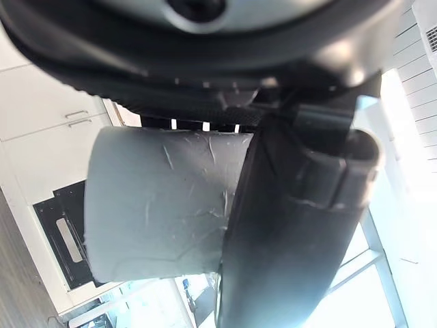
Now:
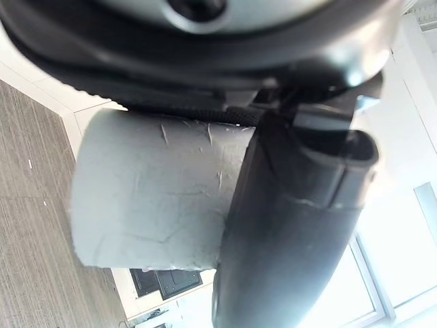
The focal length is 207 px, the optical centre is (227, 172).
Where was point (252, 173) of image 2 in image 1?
on the gripper
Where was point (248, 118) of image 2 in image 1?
on the gripper
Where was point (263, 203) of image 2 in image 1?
on the gripper
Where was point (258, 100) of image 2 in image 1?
on the gripper
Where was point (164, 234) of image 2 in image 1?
moved
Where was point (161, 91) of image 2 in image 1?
on the gripper
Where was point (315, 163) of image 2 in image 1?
on the gripper
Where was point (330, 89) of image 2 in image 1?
on the gripper
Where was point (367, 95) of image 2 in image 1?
on the gripper
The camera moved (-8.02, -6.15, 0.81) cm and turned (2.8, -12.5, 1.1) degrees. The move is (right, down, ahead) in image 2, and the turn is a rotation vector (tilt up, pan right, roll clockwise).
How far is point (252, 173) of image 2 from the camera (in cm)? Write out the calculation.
In image 1: it moves with the camera, so can't triangulate
Estimated depth ≈ 6.2 cm
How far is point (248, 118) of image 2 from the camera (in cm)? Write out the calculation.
In image 1: it moves with the camera, so can't triangulate
Estimated depth ≈ 8.1 cm
